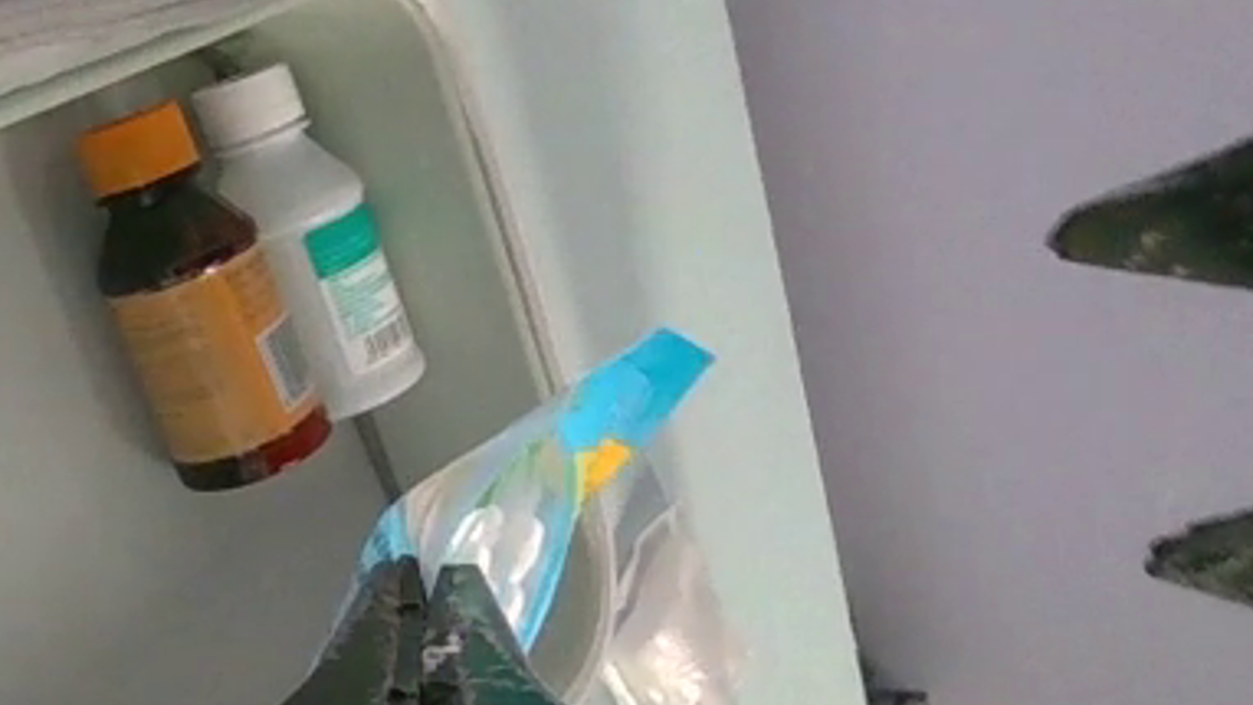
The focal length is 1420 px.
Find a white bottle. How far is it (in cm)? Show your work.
Position in the image: (293, 185)
Edges: (234, 80), (396, 395)
Span in the image = √((396 - 234)² + (395 - 80)²) = 354 px
Real span ≈ 10.0 cm
Depth = focal length × real span / span in the image = 1420 × 10.0 / 354 = 40.1 cm
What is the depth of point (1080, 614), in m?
0.832
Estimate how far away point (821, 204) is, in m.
0.822
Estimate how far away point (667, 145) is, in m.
0.673
